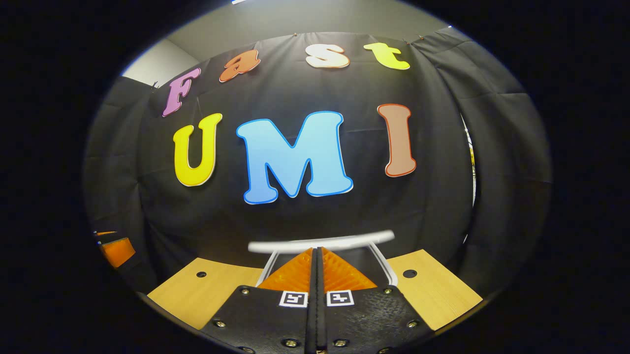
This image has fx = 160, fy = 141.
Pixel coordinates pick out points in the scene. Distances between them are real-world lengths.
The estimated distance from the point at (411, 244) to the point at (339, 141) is 55 cm.
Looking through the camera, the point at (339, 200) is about 49 cm away.
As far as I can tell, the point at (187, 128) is 46 cm from the camera.
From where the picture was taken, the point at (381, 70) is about 45 cm away.
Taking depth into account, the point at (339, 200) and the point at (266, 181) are 24 cm apart.
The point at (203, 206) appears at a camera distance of 49 cm.
